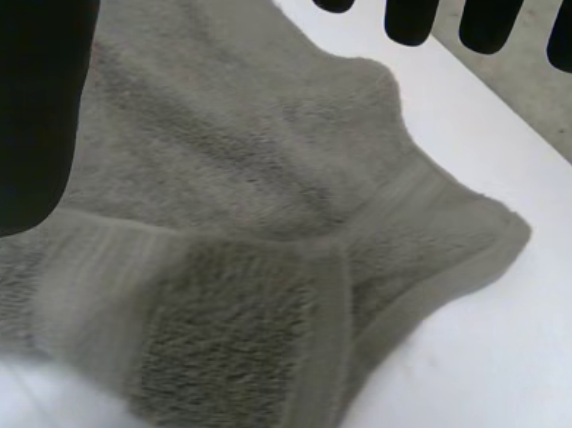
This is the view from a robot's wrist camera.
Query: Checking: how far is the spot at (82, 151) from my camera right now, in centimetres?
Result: I'd estimate 28.1cm.
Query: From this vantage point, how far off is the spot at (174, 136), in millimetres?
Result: It's roughly 316mm from the lens.
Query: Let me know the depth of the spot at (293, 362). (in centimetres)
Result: It's roughly 25.5cm from the lens.
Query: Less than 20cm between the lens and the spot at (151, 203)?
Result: no
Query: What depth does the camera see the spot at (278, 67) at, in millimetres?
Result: Around 408mm.
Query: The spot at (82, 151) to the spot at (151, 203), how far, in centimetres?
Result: It's about 4.1cm.
